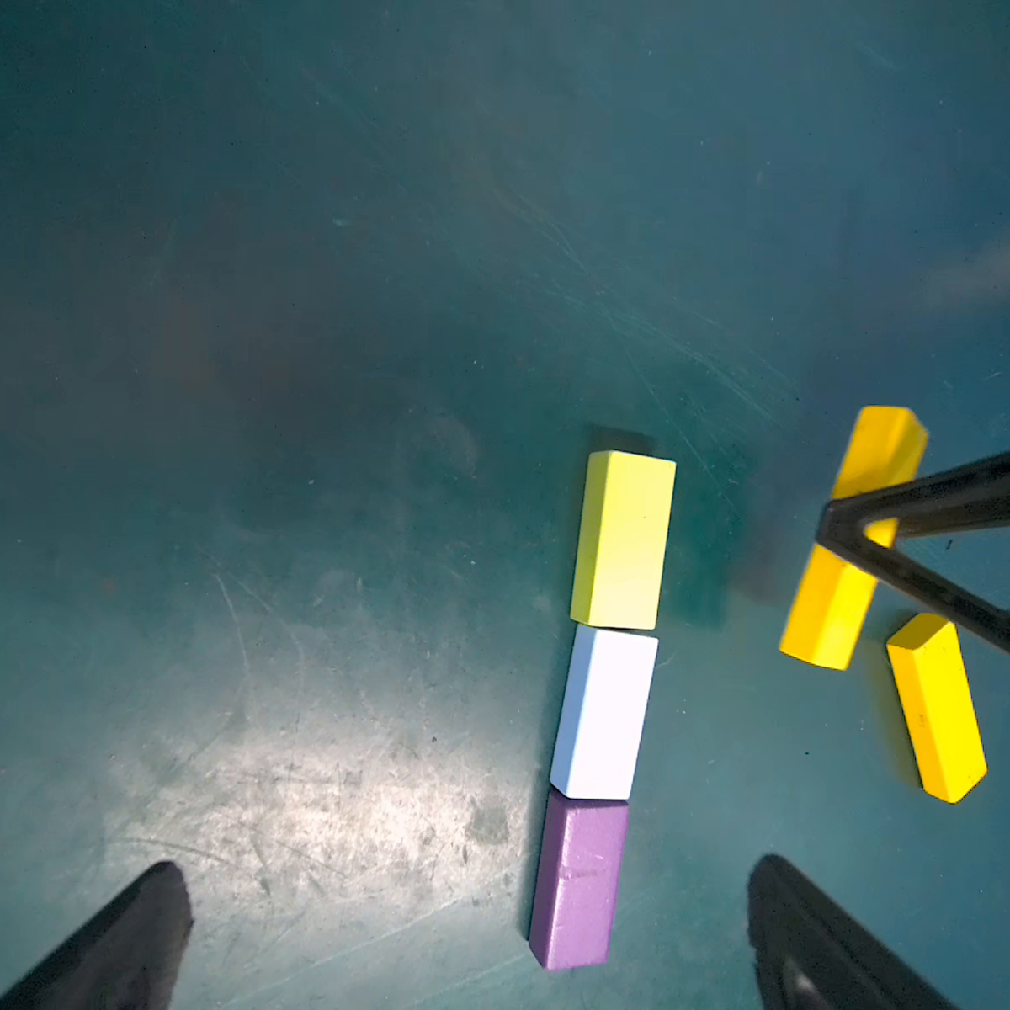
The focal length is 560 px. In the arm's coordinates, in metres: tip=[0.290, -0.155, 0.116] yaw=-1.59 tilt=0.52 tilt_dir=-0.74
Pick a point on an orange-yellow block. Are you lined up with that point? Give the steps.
Orange-yellow block: pixel (923, 650)
Going straight down, the gripper lands at: (360, 668)
Error right in the picture ≈ 0.260 m
Error up in the picture ≈ -0.016 m (measured parallel to the ground, though from here the point appears above the landing spot)
Picture right, in the arm's axes = (cos(yaw), sin(yaw)) = (cos(-1.59), sin(-1.59)) = (-0.019, -1.000)
Picture up, in the arm's axes = (-sin(yaw), cos(yaw)) = (1.000, -0.019)
Move = error right × picture right + error up × picture up = 0.260 × (-0.019, -1.000) + (-0.016) × (1.000, -0.019) = (-0.021, -0.260) m
Goal = tip + move = (0.290, -0.155) + (-0.021, -0.260) = (0.269, -0.415) m
Distance to move = √((-0.021)² + (-0.260)²) = 0.261 m
Lined up (within 0.02 m)? 0.261 ≥ 0.02, so no
